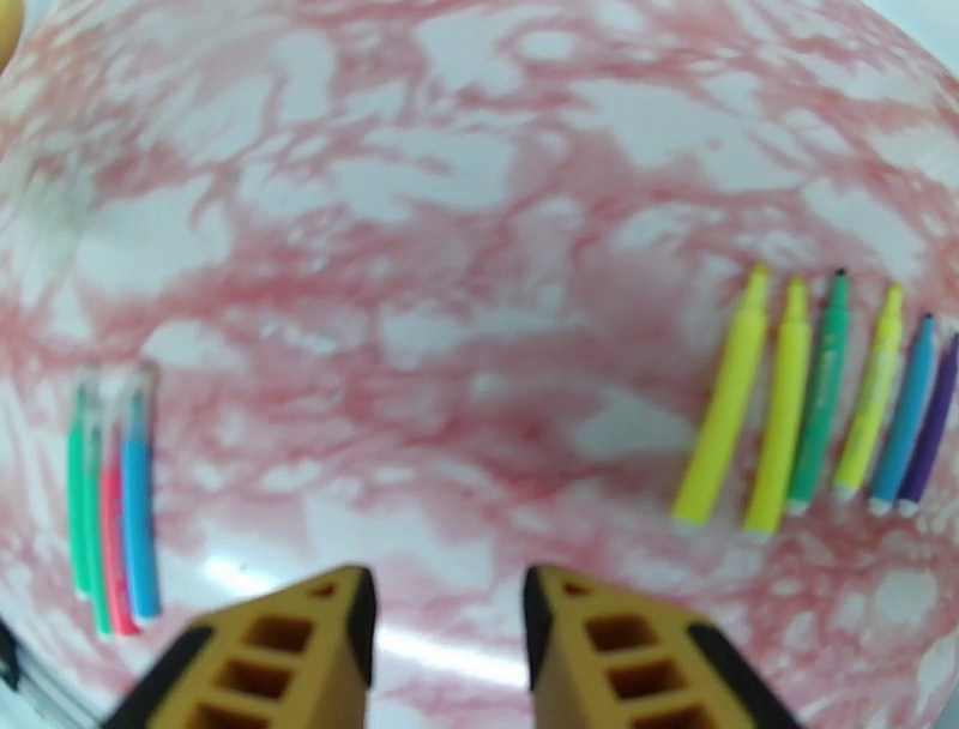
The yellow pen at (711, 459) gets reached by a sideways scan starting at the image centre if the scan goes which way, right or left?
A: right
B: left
A
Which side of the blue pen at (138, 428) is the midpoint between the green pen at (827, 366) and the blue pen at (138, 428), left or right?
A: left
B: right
B
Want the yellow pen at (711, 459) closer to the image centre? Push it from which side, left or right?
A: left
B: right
B
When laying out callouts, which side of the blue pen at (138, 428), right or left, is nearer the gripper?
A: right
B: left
A
